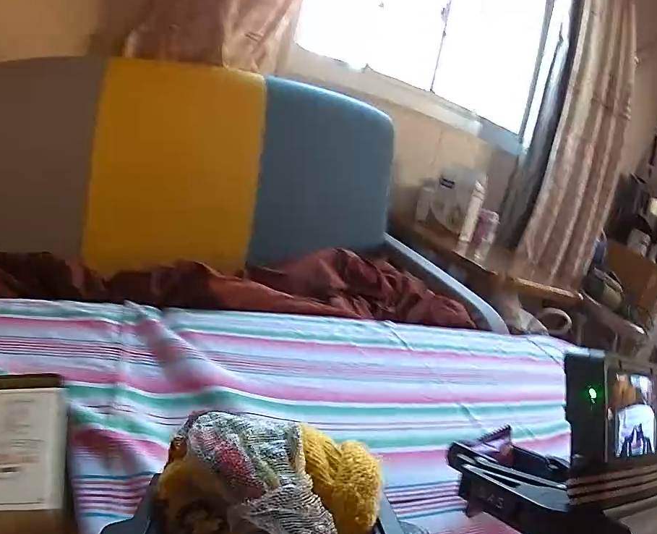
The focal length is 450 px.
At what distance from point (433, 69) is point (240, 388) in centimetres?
154.5

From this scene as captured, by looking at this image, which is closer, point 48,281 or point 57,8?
point 48,281

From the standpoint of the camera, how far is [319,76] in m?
1.355

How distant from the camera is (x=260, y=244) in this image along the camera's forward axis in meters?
1.042

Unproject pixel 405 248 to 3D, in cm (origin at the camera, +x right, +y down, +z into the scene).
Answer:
(20.6, -5.3, 117.6)

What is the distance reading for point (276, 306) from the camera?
562 millimetres

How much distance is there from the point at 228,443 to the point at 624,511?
0.199 meters

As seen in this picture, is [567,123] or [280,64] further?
[567,123]

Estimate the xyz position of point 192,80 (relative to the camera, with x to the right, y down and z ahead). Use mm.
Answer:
(-292, -447, 938)

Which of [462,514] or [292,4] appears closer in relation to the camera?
[462,514]

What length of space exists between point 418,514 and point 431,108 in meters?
1.536

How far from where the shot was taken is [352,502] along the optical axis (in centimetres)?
8.7

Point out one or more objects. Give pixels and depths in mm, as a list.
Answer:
- striped sheet (345, 367): 464 mm
- white carton (12, 468): 155 mm

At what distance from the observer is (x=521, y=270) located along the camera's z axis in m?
1.335

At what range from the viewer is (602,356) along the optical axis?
0.636 feet

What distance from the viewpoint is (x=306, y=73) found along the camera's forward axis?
4.381 feet

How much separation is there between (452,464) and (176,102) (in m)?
0.921

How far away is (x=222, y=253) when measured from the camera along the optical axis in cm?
100.7
